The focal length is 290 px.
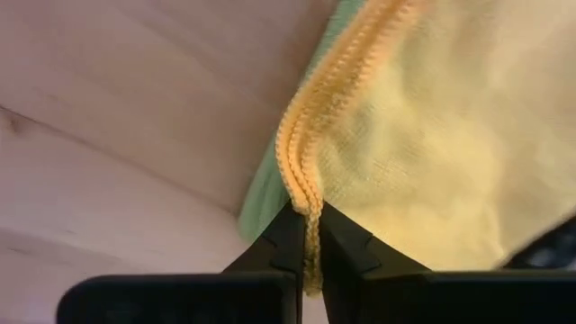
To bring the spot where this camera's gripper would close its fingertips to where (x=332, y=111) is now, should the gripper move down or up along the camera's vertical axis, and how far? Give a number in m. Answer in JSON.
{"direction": "up", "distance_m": 0.037}

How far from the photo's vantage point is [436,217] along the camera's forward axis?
0.15 metres

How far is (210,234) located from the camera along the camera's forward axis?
0.434 feet

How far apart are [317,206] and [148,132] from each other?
66mm

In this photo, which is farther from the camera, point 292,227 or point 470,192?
point 470,192

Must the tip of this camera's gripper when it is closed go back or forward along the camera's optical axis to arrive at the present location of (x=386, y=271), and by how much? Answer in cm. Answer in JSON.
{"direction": "back", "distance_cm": 5.0}

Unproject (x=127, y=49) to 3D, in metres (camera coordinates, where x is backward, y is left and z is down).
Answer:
(-0.093, 0.051, -0.036)

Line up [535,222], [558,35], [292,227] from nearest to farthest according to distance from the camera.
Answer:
1. [292,227]
2. [558,35]
3. [535,222]

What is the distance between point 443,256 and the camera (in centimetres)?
16.3

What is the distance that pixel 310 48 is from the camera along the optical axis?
109mm

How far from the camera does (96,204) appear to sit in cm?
11.1

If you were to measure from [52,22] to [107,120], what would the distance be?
31 mm

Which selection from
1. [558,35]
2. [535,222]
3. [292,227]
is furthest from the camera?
[535,222]

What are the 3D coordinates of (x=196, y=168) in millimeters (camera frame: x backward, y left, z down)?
(-117, 36, 2)

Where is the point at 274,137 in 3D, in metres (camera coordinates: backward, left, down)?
(-0.120, 0.006, -0.010)

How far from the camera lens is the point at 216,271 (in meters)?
0.15

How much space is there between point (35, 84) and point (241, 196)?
0.08 metres

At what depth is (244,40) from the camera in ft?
0.33

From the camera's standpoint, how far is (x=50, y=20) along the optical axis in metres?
0.08

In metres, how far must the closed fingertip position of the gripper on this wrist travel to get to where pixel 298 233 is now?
0.03

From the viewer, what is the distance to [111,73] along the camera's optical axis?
0.09 m

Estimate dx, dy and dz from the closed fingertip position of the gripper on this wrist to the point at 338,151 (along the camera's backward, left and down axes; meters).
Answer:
(-0.005, -0.009, -0.023)

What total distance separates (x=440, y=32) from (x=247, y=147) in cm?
8.7

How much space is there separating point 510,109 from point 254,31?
12.7 centimetres

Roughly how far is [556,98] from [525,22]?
0.05m
